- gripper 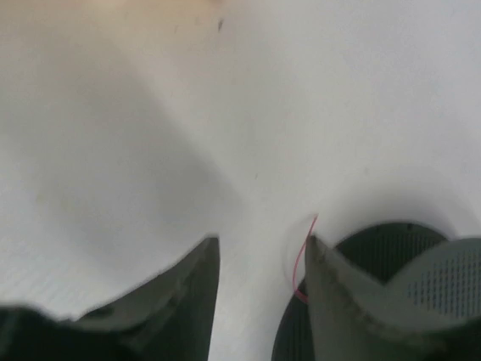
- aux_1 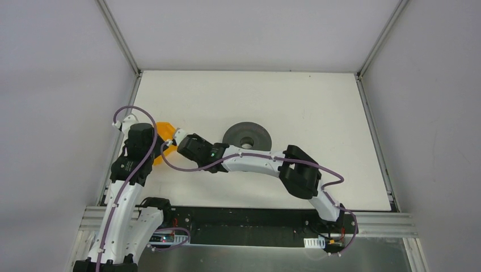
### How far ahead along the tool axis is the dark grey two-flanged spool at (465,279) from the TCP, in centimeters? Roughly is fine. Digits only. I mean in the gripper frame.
1

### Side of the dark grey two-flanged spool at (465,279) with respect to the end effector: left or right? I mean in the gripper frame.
right

